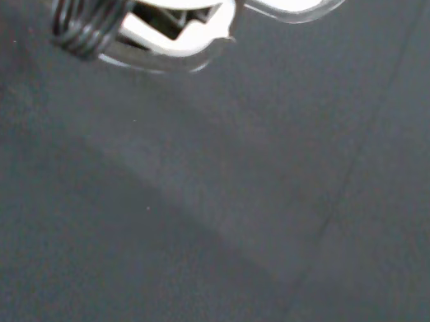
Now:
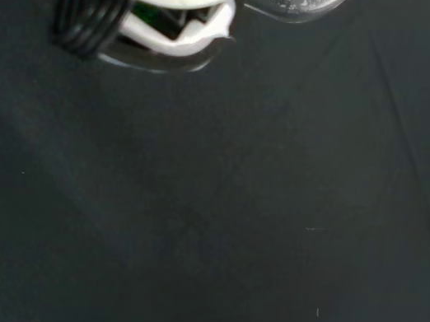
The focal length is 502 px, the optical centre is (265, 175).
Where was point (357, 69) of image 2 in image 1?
out of view
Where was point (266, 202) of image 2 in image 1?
[399, 183]
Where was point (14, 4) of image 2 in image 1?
[83, 65]
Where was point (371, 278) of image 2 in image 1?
out of view
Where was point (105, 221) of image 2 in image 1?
[229, 246]
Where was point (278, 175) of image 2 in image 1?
[403, 151]
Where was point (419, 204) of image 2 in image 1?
out of view
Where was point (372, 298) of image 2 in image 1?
out of view
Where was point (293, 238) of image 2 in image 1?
out of view
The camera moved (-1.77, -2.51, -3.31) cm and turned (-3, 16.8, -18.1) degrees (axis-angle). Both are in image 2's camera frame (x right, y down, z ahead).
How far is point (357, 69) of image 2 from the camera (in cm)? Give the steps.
In image 1: out of view, so can't triangulate
Depth ≈ 57.9 cm
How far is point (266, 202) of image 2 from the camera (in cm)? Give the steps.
In image 1: (399, 183)
Lens distortion: small
Without the rotation = (399, 183) rotated by (3, -16.8, 18.1) degrees = (246, 174)
Disparity in y = 174 − 202 = -28 px
Pixels from centre = 174 − 175 = -1 px
Depth = (focal length × move down − pixels from centre × move ahead) / disparity = (502 × (-2.51) − (-1) × (-3.31)) / (-28) = (-1260.02 − 3.31) / (-28) = -1263.33 / (-28) = 45.1 cm
